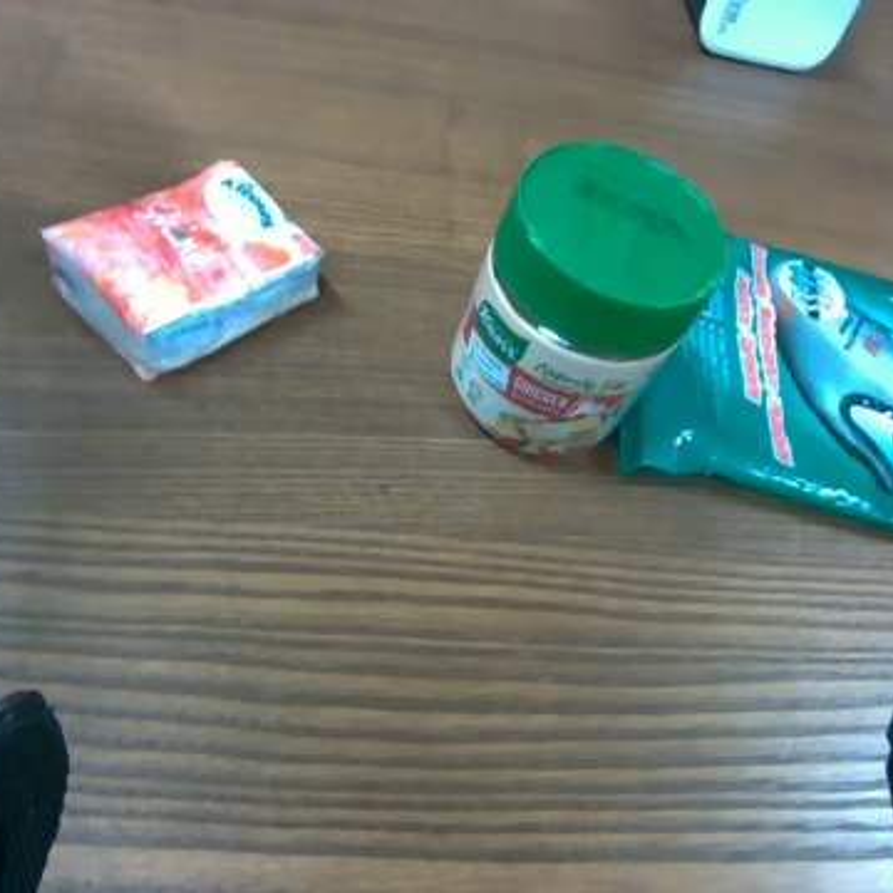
What is the distance between the camera and the jar at x=596, y=284?
[A] 0.216 m
[B] 0.116 m
A
What is the distance between the camera and the ribbed green cap at x=608, y=236?
[A] 0.226 m
[B] 0.800 m
[C] 1.504 m
[D] 0.425 m
A
Would the ribbed green cap at x=608, y=236 make it through a 0.04 m-wide passage?
[A] Yes
[B] No
B
Report the point-to-point distance between the ribbed green cap at x=608, y=236 and the jar at x=596, y=284.
0.019 m.
What's the jar at x=596, y=284's width?
[A] 0.029 m
[B] 0.061 m
B
What's your best estimate of how long the jar at x=596, y=284 is?
[A] 0.022 m
[B] 0.048 m
[C] 0.102 m
C
